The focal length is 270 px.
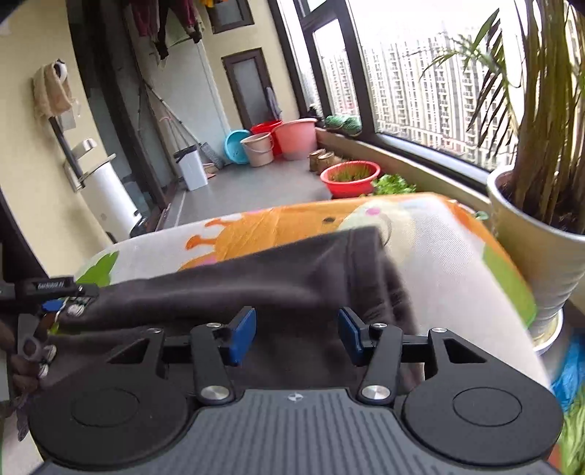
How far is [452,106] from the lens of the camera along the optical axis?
3.085ft

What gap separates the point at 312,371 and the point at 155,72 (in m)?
2.847

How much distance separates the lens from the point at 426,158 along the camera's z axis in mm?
1114

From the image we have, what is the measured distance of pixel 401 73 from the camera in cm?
112.0

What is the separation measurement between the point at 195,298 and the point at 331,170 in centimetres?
143.4

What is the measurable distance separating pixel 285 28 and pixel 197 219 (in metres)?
2.036

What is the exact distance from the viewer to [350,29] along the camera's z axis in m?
1.179

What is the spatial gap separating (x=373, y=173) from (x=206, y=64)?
1979mm

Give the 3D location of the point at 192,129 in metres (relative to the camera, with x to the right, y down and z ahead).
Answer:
(-1.021, -1.175, 2.369)

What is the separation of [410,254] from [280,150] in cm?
234.0

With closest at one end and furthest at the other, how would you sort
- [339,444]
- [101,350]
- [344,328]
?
[339,444] < [344,328] < [101,350]

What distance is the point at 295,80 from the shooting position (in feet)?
7.791

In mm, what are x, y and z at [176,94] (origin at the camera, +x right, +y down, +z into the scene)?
(-1149, -1479, 2142)

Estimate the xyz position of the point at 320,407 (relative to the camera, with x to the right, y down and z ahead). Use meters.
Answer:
(0.005, 0.035, 0.052)

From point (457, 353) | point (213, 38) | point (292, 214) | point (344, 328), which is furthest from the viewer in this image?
point (213, 38)

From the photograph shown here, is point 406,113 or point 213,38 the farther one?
point 213,38

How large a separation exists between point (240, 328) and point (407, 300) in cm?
12.5

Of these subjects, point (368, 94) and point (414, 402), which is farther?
point (368, 94)

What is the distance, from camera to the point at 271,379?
168 mm

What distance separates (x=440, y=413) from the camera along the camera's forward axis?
4.5 centimetres

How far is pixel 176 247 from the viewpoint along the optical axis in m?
0.361

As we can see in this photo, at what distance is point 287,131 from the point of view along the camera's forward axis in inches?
83.82

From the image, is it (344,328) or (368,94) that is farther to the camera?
(368,94)
